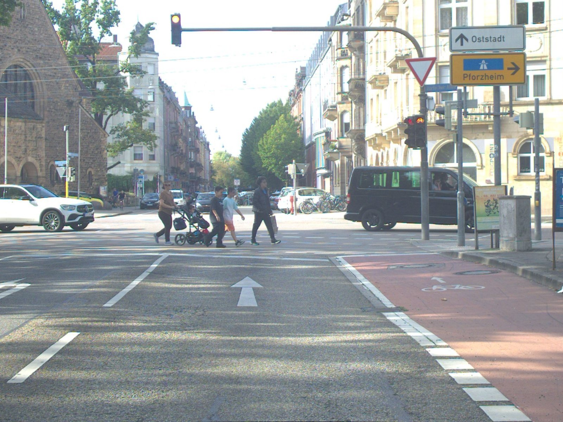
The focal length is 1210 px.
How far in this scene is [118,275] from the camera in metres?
19.4

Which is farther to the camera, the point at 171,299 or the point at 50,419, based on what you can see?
the point at 171,299

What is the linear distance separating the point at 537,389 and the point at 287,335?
12.2 feet

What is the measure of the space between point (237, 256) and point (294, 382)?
1489cm

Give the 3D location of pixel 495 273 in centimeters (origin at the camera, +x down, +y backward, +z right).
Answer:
(97, -1902, 338)

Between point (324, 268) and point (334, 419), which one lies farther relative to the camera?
point (324, 268)

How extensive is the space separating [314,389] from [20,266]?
14554 mm

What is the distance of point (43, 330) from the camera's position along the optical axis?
12.3 metres

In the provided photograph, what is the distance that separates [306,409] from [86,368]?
245 cm

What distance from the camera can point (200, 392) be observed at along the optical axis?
871 centimetres

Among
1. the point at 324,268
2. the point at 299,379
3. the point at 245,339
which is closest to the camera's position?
the point at 299,379

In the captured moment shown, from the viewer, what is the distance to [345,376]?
9446mm

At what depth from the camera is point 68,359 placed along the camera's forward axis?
33.6 ft

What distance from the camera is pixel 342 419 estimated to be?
7.85 metres

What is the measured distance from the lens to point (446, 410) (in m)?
8.04

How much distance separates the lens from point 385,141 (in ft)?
246

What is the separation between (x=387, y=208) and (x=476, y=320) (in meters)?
22.6

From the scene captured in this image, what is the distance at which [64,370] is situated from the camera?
976 cm

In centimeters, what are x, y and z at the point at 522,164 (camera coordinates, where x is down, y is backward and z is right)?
(-231, -6018, 1203)

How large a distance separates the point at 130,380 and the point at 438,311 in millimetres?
5981

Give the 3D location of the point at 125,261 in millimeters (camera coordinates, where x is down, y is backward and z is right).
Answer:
(941, -22740, -2938)

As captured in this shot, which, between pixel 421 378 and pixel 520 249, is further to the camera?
pixel 520 249

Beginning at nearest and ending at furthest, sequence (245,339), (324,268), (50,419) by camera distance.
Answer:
1. (50,419)
2. (245,339)
3. (324,268)
